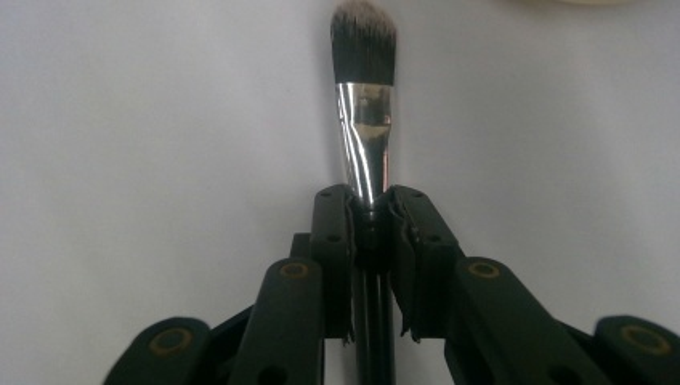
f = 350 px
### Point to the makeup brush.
364,121

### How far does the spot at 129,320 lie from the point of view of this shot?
roughly 0.113 meters

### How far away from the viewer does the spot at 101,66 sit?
roughly 0.105 meters

